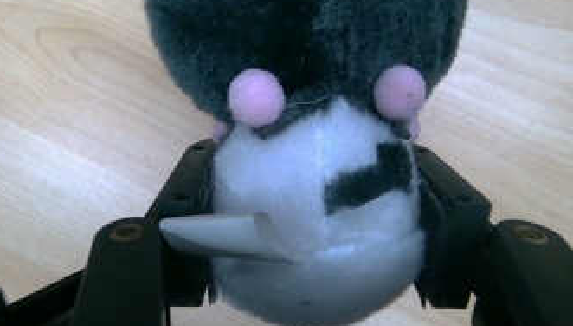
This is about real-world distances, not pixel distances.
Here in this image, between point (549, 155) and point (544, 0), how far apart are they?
0.256 feet

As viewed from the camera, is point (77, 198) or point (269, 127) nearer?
point (269, 127)

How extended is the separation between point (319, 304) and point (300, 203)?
0.79 inches

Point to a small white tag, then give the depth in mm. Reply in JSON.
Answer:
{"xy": [225, 236], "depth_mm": 71}

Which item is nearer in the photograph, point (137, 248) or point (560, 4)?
point (137, 248)

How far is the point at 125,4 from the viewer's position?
0.19m

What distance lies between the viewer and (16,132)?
0.19 metres

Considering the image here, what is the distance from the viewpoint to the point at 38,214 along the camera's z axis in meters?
0.19

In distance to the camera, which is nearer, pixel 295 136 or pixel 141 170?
pixel 295 136

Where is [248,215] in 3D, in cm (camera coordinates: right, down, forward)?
(-0.7, 1.0, 7.0)

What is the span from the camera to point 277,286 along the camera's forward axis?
0.07 m

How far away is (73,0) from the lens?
0.18m

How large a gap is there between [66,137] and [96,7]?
0.223ft

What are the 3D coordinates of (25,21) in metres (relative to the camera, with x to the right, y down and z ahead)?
(-0.134, -0.072, 0.185)

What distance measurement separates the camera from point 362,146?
74mm

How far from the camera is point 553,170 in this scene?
0.20 meters

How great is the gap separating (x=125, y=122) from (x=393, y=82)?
0.16 meters

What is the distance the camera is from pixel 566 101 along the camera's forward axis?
0.19 meters
